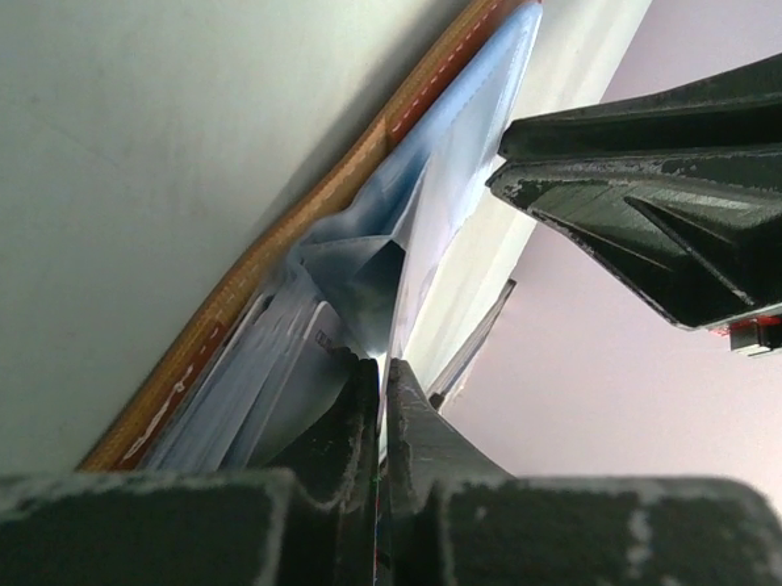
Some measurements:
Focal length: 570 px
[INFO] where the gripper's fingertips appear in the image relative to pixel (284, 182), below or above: below
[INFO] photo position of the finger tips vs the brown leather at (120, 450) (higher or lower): higher
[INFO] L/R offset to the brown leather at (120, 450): 3.7 cm to the left
